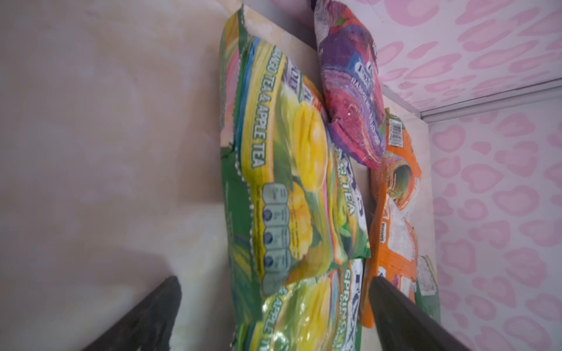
the green packet at column 311, row 313 along-axis distance ahead of gripper ... 1.0 cm
the green packet at column 311, row 313 horizontal offset from tool tip ... right by 2.3 cm
wrist cam up-down from the tool axis to the green packet at column 311, row 313 ... down by 3.8 cm
